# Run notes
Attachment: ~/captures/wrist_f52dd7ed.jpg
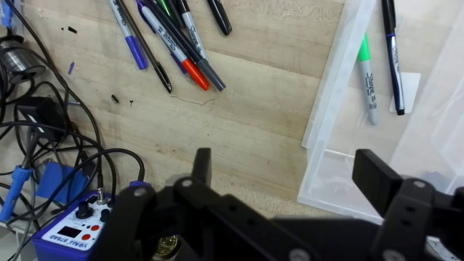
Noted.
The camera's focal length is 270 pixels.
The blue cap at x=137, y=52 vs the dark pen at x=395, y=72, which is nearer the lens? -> the dark pen
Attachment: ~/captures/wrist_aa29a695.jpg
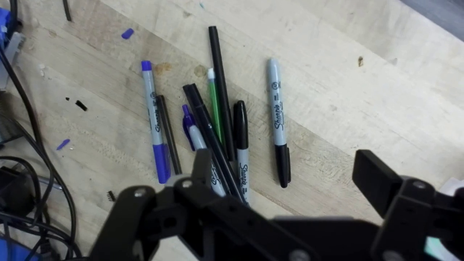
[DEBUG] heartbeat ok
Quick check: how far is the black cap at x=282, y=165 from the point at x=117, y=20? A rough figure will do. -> 222 mm
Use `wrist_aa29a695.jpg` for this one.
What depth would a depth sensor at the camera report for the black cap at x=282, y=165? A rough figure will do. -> 276 mm
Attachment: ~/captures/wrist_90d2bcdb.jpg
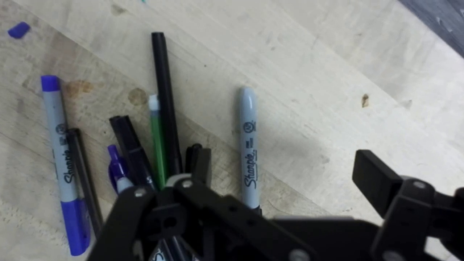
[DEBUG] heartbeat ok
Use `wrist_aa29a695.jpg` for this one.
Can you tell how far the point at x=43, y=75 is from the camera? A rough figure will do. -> 295 mm
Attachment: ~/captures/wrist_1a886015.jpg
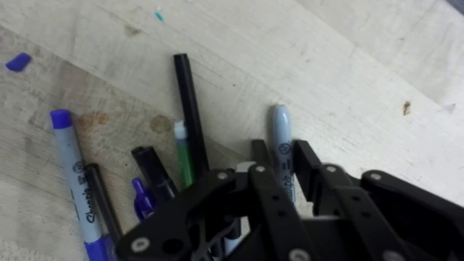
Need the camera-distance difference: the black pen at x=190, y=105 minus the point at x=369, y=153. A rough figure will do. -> -25 mm
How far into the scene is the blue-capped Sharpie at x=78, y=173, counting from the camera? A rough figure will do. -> 160 mm
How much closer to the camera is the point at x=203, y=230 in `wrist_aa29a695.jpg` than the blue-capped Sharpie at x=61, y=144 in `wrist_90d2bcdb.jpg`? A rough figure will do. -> 83 mm
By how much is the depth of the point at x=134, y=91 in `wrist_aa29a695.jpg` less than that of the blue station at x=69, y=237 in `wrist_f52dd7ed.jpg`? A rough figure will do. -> 111 mm
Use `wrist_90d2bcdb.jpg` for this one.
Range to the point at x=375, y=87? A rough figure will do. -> 176 mm
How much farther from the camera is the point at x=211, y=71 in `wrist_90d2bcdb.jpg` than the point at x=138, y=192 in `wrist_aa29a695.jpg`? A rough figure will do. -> 69 mm
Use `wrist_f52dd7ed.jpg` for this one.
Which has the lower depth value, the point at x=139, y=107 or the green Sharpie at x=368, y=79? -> the green Sharpie at x=368, y=79
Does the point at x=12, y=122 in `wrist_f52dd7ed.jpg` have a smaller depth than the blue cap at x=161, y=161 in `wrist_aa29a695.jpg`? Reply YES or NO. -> NO
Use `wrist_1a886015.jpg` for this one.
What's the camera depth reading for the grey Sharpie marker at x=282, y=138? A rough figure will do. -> 159 mm
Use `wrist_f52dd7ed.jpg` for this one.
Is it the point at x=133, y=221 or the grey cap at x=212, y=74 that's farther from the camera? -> the grey cap at x=212, y=74
